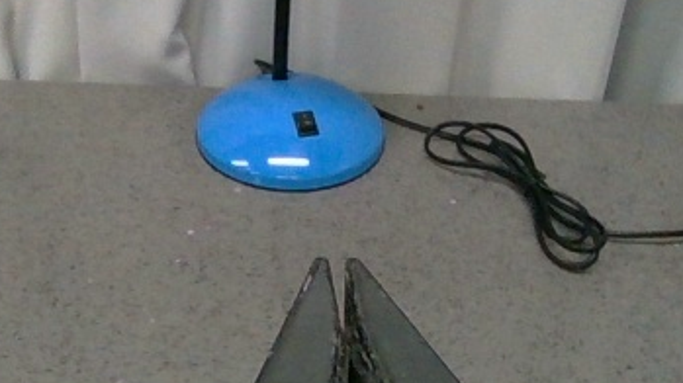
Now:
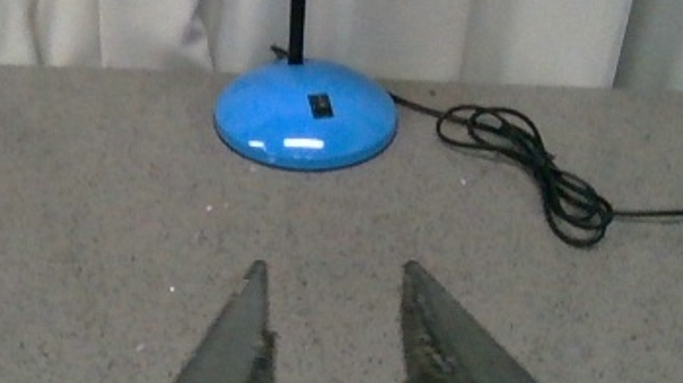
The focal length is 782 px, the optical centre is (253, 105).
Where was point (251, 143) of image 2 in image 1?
[234, 162]
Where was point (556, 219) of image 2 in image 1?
[548, 241]
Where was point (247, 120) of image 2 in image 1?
[230, 137]
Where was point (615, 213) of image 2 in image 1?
[608, 235]
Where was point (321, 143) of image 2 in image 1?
[307, 162]
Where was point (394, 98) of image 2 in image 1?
[381, 113]
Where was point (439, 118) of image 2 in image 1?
[427, 134]
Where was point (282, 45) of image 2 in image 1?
[266, 59]
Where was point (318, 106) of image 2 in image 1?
[302, 123]
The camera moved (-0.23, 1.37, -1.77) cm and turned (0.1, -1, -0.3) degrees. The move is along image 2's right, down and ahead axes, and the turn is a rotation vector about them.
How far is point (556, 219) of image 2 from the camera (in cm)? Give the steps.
Same point in image 1: (548, 241)
Lens distortion: small
With the camera's turn undone = (548, 241) rotated by (-0.1, 1, 0.3) degrees = (563, 245)
Disparity in y = 245 − 219 = 26 px
Pixels from centre = 245 − 105 = 140 px
Depth = (focal length × move down − pixels from centre × move ahead) / disparity = (782 × 1.37 − 140 × (-1.77)) / 26 = (1071.34 − (-247.8)) / 26 = 1319.14 / 26 = 50.7 cm
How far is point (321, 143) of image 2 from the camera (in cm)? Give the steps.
Same point in image 1: (307, 162)
Lens distortion: small
With the camera's turn undone = (307, 162) rotated by (-0.1, 1, 0.3) degrees = (320, 164)
Disparity in y = 164 − 143 = 21 px
Pixels from centre = 164 − 105 = 59 px
Depth = (focal length × move down − pixels from centre × move ahead) / disparity = (782 × 1.37 − 59 × (-1.77)) / 21 = (1071.34 − (-104.43)) / 21 = 1175.77 / 21 = 56.0 cm
